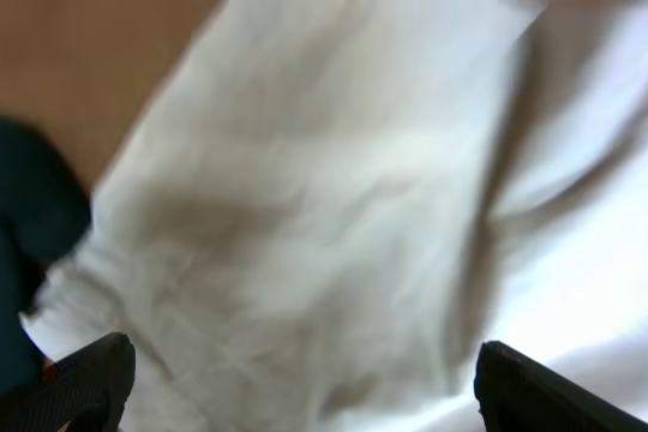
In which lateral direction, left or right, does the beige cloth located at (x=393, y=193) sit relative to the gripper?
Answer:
Right, no doubt.
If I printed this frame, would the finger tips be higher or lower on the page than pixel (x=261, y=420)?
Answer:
In the frame, the finger tips appear higher than pixel (x=261, y=420).
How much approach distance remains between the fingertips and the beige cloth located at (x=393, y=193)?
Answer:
Roughly 10.3 centimeters.
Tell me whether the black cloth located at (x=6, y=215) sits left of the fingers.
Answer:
Yes.
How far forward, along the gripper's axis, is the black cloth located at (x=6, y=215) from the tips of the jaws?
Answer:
8.8 centimeters in the pointing direction.
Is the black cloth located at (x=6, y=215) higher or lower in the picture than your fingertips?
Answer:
In the picture, the black cloth located at (x=6, y=215) appears higher than the fingertips.
